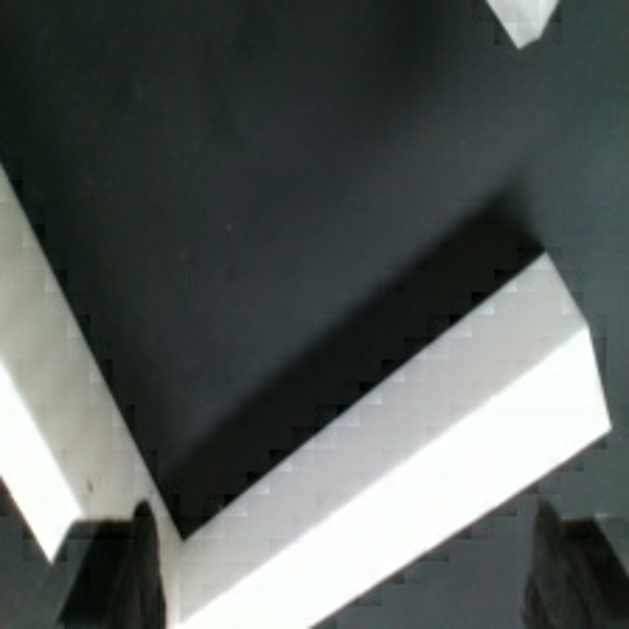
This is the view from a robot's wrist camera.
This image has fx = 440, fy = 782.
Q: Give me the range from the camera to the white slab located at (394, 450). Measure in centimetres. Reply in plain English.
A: I'd say 13.6 centimetres.
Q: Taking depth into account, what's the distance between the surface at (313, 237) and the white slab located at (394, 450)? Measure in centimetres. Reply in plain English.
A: Around 4.7 centimetres, point to point.
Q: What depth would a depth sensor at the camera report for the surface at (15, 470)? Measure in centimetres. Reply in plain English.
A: That's 14.3 centimetres.
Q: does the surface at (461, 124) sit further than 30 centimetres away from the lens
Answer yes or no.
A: No.
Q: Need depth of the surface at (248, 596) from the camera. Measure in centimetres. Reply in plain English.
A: Its depth is about 15.1 centimetres.
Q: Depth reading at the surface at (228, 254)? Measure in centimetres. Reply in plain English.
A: Roughly 15.2 centimetres.
